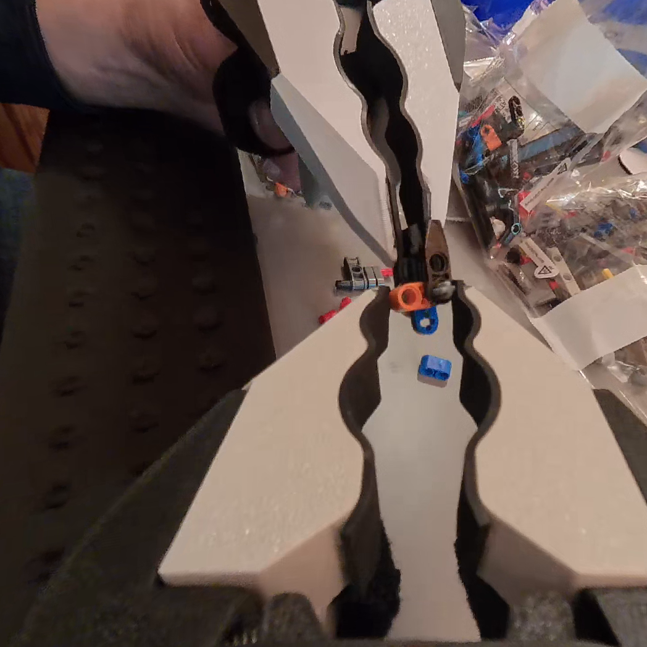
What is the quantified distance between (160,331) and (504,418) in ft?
0.550

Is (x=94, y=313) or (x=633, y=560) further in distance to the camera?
(x=94, y=313)

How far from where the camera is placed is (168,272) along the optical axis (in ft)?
0.795

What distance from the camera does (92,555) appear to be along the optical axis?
0.071 meters

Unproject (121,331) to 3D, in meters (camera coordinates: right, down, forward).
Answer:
(-0.077, 0.004, 0.219)

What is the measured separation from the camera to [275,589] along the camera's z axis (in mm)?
64

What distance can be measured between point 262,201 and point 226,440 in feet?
0.821

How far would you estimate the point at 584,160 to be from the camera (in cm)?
28.9

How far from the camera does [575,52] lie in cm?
25.7

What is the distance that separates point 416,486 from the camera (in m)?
0.203

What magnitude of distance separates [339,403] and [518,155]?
26.8 centimetres

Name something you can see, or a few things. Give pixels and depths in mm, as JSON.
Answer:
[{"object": "black connector", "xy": [434, 256], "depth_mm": 138}]

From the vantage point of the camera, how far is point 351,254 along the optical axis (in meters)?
0.295

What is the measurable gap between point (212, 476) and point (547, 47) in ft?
0.958

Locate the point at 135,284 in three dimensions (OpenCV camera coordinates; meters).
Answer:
(-0.077, -0.016, 0.236)

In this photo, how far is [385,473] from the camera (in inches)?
8.10
